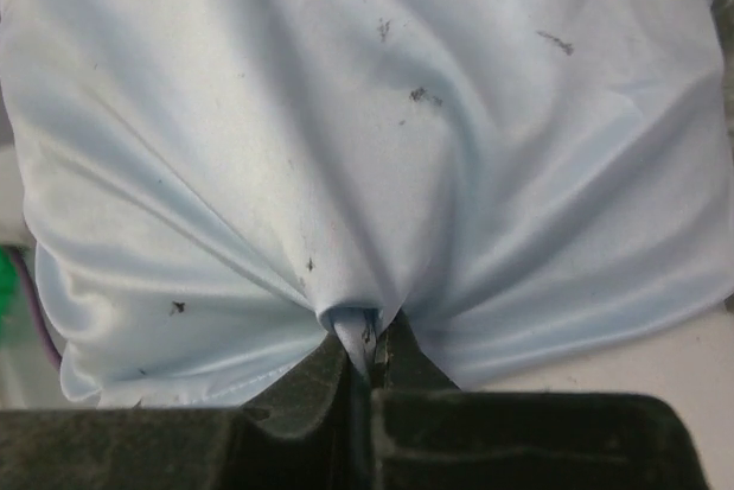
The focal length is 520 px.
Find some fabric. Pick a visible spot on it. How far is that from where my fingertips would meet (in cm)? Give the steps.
Where the fingertips would meet: at (379, 319), depth ≈ 14.9 cm
Fabric: at (332, 150), depth ≈ 13.3 cm
Ahead = object depth − fingertip depth = 13.3 − 14.9 = -1.6 cm
Right of the fingertips ≈ -1.2 cm
Down from the fingertips ≈ -4.6 cm
Total distance = √(ahead² + right² + down²) = √((-1.6)² + (-1.2)² + (-4.6)²) = 5.0 cm
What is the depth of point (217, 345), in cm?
14.9
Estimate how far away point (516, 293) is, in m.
0.15
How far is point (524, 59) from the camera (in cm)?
14.6
